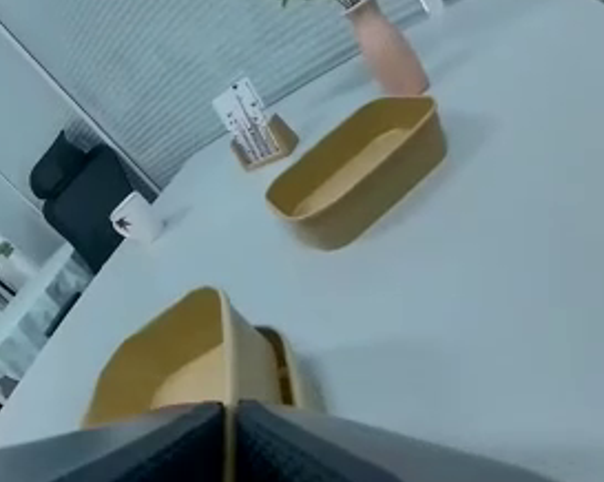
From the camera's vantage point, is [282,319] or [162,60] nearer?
[282,319]

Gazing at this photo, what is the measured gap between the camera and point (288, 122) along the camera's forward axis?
63.9cm

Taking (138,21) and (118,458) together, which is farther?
(138,21)

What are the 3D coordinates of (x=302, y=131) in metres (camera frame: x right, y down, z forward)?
(0.003, -0.183, 0.549)

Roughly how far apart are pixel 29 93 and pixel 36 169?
32.5 centimetres

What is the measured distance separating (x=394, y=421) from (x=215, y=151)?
825mm

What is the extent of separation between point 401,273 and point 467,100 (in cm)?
21.6

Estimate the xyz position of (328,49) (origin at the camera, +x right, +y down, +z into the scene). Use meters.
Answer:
(0.075, -0.443, 0.727)

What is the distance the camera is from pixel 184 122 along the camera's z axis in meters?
0.970

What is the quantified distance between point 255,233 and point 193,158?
70.2 cm

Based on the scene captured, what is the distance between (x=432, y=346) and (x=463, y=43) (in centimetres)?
44.7

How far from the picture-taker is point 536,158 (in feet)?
0.719

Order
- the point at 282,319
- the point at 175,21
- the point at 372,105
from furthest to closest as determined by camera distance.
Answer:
the point at 175,21
the point at 372,105
the point at 282,319

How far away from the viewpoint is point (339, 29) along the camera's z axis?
68.6 cm

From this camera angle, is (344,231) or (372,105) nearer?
(344,231)

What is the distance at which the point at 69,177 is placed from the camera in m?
1.142

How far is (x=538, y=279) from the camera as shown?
0.165m

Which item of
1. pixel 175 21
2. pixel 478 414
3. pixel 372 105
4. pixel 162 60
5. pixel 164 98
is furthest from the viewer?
pixel 164 98

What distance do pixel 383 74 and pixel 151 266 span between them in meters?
0.446

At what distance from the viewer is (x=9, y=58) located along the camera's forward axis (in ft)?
2.880

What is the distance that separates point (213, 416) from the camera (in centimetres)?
9.5

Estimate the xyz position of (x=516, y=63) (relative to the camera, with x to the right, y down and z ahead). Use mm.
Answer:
(234, -183, 313)

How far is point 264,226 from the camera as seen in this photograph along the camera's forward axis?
1.267ft
